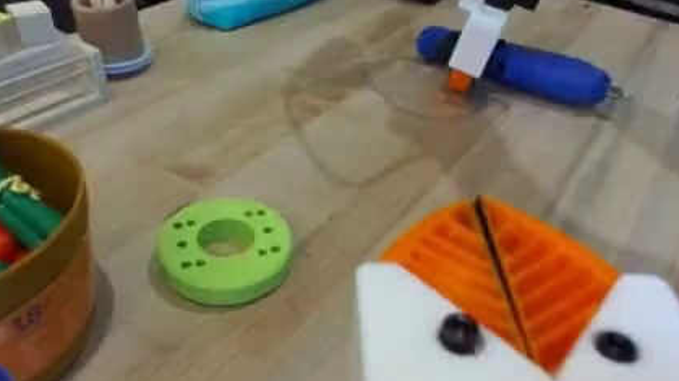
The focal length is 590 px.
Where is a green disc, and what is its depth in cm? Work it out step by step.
Position in the image: (226, 237)
Opposite edges: (156, 251), (290, 251)
Apparent size = 290 - 156 = 134 px
Actual size ≈ 8.5 cm
Depth = focal length × actual size / apparent size = 590 × 8.5 / 134 = 37.4 cm
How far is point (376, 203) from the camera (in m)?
0.460
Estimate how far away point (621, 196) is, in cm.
49.2
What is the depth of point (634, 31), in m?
0.796
